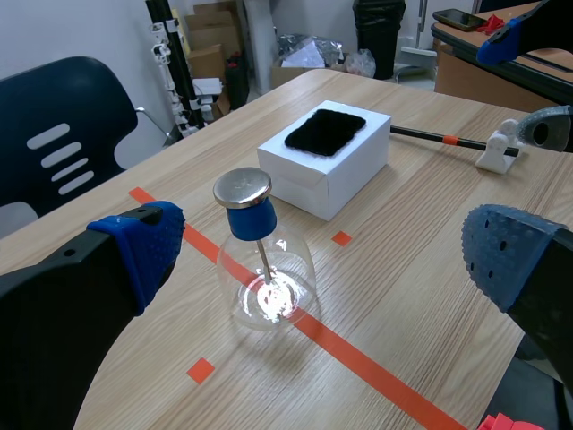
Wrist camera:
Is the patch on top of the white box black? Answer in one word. Yes
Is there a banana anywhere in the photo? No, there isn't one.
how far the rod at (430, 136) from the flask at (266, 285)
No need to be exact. approx. 374 mm
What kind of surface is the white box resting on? A light wood-grain tabletop
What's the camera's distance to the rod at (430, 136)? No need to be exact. approx. 533 mm
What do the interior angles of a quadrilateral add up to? The interior angles of a quadrilateral add up to 360 degrees.
